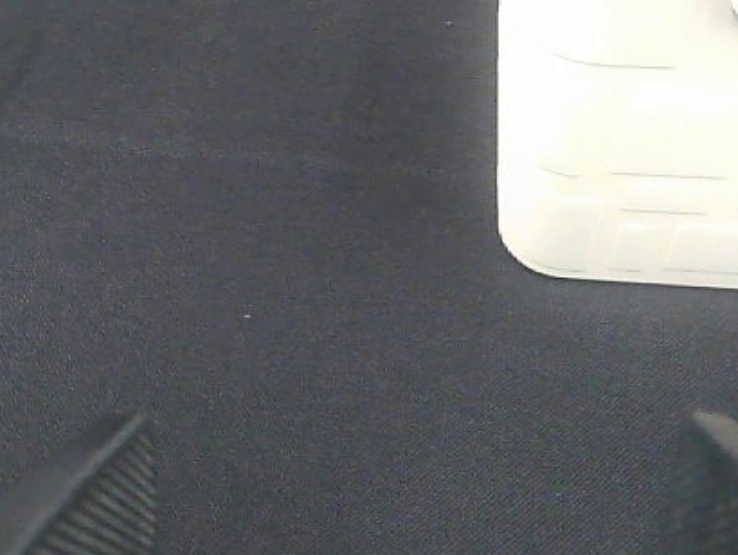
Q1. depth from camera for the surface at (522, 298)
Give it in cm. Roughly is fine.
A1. About 43 cm

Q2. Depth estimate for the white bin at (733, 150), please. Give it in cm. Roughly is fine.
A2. About 35 cm

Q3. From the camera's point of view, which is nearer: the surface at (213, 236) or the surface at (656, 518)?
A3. The surface at (656, 518)

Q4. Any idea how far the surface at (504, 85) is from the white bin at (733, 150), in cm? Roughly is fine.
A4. About 10 cm

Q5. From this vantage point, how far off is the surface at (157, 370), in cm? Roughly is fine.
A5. About 41 cm

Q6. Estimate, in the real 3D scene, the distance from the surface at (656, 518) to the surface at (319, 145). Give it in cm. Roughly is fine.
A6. About 26 cm

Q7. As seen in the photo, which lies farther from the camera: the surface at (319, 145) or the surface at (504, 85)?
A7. The surface at (319, 145)

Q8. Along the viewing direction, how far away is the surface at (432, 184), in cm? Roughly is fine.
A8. About 48 cm

